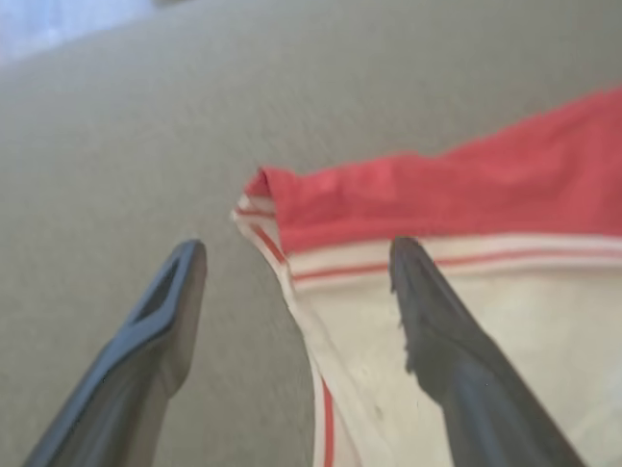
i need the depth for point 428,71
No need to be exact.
Looks like 29 centimeters.

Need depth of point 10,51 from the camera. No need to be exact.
It's roughly 108 centimeters from the lens.

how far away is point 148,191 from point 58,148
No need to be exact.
It comes to 9 centimeters.

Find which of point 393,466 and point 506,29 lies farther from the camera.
My answer is point 506,29.

